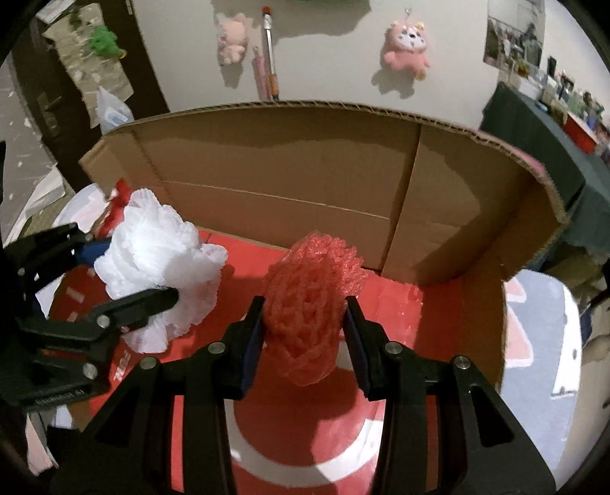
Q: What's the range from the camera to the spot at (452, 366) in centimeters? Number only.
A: 6.1
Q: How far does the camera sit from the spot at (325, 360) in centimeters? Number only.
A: 9.6
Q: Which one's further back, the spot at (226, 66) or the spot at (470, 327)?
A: spot at (226, 66)
